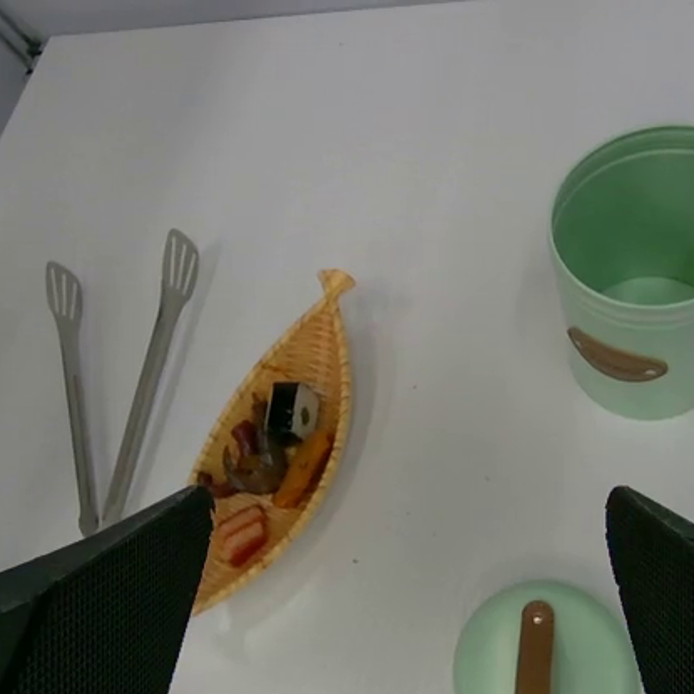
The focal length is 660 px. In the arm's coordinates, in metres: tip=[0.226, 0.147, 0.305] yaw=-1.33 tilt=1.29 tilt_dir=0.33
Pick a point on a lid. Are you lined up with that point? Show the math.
Lid: at (556, 659)
Where the gripper would land if it went straight down: (539, 614)
Error right in the image ≈ 0.007 m
Error up in the image ≈ -0.025 m
Image right, in the arm's axes = (cos(yaw), sin(yaw)) = (cos(-1.33), sin(-1.33)) = (0.238, -0.971)
Image up, in the arm's axes = (-sin(yaw), cos(yaw)) = (0.971, 0.238)
Move = error right · image right + error up · image up = 0.007 · (0.238, -0.971) + (-0.025) · (0.971, 0.238) = (-0.023, -0.013) m
New position = tip + move = (0.226, 0.147) + (-0.023, -0.013) = (0.203, 0.134) m
Distance to move = √((-0.023)² + (-0.013)²) = 0.026 m
Lined up (within 0.02 m)? 0.026 ≥ 0.02, so no
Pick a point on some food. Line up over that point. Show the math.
Food: at (310, 459)
Where the gripper would land if it went straight down: (539, 614)
Error right in the image ≈ -0.148 m
Error up in the image ≈ 0.105 m
Image right, in the arm's axes = (cos(yaw), sin(yaw)) = (cos(-1.33), sin(-1.33)) = (0.238, -0.971)
Image up, in the arm's axes = (-sin(yaw), cos(yaw)) = (0.971, 0.238)
Move = error right · image right + error up · image up = -0.148 · (0.238, -0.971) + 0.105 · (0.971, 0.238) = (0.067, 0.169) m
New position = tip + move = (0.226, 0.147) + (0.067, 0.169) = (0.293, 0.316) m
Distance to move = √(0.067² + 0.169²) = 0.182 m
Already lined up (within 0.02 m)? 0.182 ≥ 0.02, so no
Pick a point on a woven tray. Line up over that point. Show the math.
Woven tray: at (310, 355)
Where the gripper would land if it went straight down: (539, 614)
Error right in the image ≈ -0.160 m
Error up in the image ≈ 0.192 m
Image right, in the arm's axes = (cos(yaw), sin(yaw)) = (cos(-1.33), sin(-1.33)) = (0.238, -0.971)
Image up, in the arm's axes = (-sin(yaw), cos(yaw)) = (0.971, 0.238)
Move = error right · image right + error up · image up = -0.160 · (0.238, -0.971) + 0.192 · (0.971, 0.238) = (0.148, 0.201) m
New position = tip + move = (0.226, 0.147) + (0.148, 0.201) = (0.374, 0.348) m
Distance to move = √(0.148² + 0.201²) = 0.250 m
Already lined up (within 0.02 m)? 0.250 ≥ 0.02, so no
